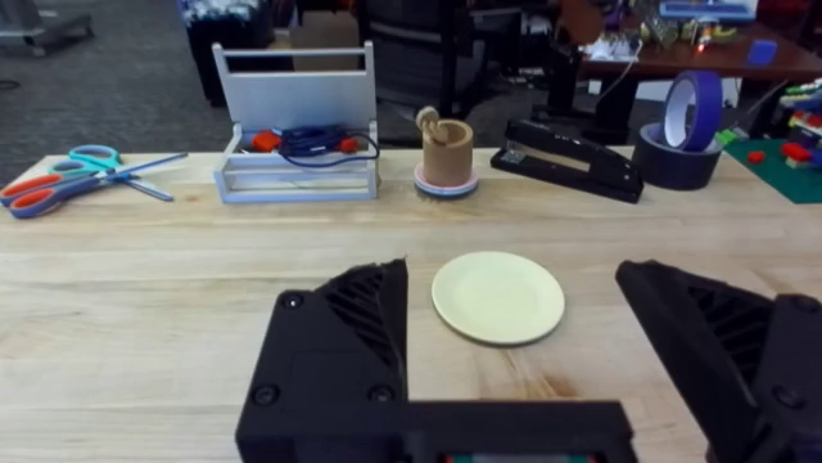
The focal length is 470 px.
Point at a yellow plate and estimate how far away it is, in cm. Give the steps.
Position in the image: (497, 296)
Edges: (433, 298), (563, 298)
Span in pixels = 563 - 433 = 130 px
True span ~ 11.4 cm
Distance = focal length * true span / span in pixels = 470 * 11.4 / 130 = 41.2 cm
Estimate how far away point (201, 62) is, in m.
3.016
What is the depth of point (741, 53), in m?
1.373
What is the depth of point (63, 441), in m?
0.316
